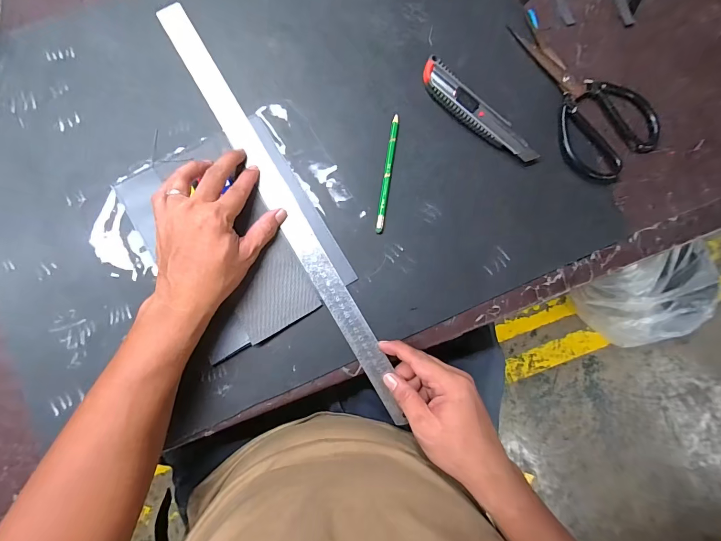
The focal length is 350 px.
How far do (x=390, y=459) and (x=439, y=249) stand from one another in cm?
22.0

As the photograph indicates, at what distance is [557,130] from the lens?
16.34 inches

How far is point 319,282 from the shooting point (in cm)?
37.4

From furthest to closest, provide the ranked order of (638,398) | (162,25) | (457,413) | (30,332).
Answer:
(638,398) → (162,25) → (30,332) → (457,413)

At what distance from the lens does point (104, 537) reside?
26.5 cm

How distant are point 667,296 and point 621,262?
0.88 meters

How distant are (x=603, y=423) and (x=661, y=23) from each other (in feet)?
3.98

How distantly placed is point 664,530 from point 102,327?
177.0cm

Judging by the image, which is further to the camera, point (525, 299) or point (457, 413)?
point (525, 299)

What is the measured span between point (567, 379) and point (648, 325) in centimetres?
30.3

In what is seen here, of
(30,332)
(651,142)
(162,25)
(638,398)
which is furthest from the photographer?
(638,398)

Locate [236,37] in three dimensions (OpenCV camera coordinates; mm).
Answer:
(-141, -266, 392)

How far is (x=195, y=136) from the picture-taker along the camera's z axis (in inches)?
14.91

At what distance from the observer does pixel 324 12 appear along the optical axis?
0.41 meters

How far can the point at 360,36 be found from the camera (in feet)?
1.34

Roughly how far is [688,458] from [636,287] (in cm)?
71.7

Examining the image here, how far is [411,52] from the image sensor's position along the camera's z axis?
41.3 centimetres

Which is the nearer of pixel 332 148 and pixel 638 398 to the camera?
pixel 332 148

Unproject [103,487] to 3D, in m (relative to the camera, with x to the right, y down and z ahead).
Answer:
(-0.200, 0.169, 0.267)

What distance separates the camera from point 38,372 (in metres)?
0.34

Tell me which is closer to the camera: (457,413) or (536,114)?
(457,413)

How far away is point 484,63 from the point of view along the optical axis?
0.42 m

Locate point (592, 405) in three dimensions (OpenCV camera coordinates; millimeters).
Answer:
(797, 462, 1192)
